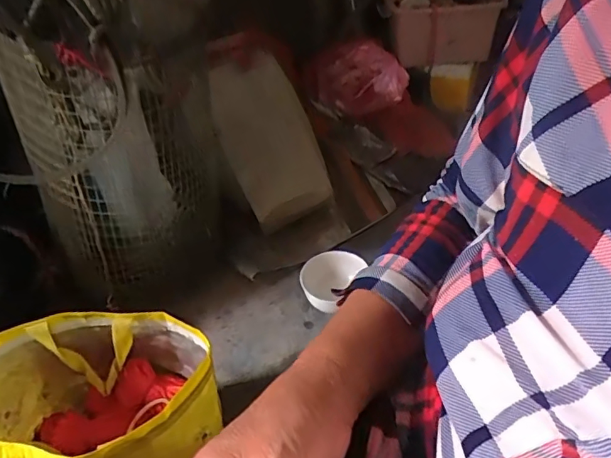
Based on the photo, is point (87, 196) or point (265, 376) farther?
point (265, 376)

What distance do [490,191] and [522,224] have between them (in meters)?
0.084

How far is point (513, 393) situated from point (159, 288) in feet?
2.860

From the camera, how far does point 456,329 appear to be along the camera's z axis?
0.257 m

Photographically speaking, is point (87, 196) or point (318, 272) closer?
point (87, 196)

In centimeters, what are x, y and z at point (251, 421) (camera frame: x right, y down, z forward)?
(-2.8, 10.5, 27.6)

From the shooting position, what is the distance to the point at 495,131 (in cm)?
29.2

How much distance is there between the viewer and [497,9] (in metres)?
1.287

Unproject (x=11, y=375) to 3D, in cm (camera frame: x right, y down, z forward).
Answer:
(-36.7, 18.4, 66.7)

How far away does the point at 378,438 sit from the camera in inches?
12.75

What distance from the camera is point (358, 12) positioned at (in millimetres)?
1408

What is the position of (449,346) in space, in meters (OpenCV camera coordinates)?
(0.078, 0.063, 0.260)

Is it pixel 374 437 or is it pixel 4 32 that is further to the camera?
pixel 4 32

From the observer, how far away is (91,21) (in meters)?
0.638

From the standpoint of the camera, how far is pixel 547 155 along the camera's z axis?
220 millimetres

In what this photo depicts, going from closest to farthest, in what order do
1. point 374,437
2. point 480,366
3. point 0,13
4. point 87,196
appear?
1. point 480,366
2. point 374,437
3. point 0,13
4. point 87,196

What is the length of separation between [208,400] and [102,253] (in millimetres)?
370

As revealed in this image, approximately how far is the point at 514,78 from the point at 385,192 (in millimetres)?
904

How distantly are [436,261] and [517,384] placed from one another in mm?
150

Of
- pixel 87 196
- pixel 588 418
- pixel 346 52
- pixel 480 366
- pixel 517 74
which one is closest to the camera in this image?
pixel 588 418

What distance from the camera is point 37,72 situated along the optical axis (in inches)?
25.13

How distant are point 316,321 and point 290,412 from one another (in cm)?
66.0

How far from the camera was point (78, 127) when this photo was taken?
2.282 feet
